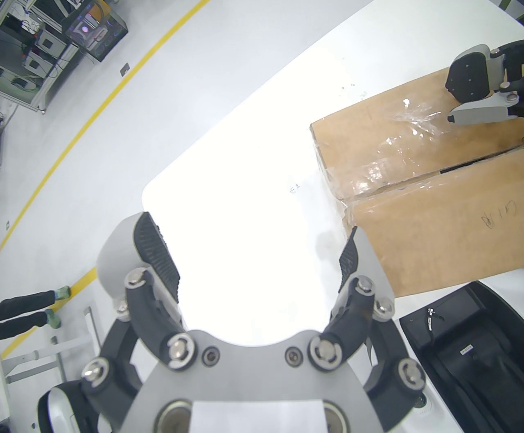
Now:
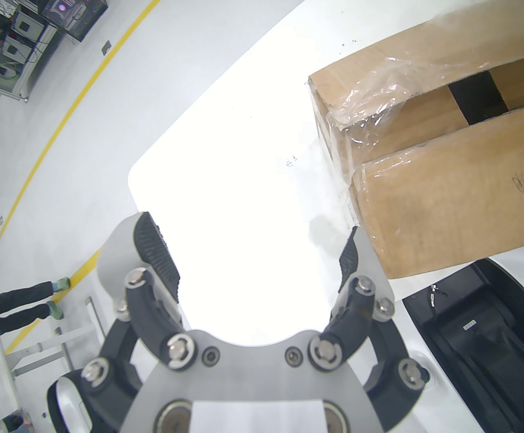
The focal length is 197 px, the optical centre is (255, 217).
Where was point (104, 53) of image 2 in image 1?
[122, 74]
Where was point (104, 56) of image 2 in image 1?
[122, 77]
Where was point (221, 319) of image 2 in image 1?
[223, 334]
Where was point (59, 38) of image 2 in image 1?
[80, 57]
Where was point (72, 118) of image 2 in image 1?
[88, 132]
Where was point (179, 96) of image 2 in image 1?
[191, 118]
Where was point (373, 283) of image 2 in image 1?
on the gripper
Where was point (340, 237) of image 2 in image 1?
[337, 260]
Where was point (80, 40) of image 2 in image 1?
[100, 60]
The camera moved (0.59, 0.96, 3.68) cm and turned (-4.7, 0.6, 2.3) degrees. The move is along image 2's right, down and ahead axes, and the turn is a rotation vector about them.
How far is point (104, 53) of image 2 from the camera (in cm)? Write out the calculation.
In image 1: (122, 74)
Lens distortion: too large to triangulate
Depth by eye ≈ 160.3 cm
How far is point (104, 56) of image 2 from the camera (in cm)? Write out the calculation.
In image 1: (122, 77)
Lens distortion: too large to triangulate
Depth by eye ≈ 159.8 cm
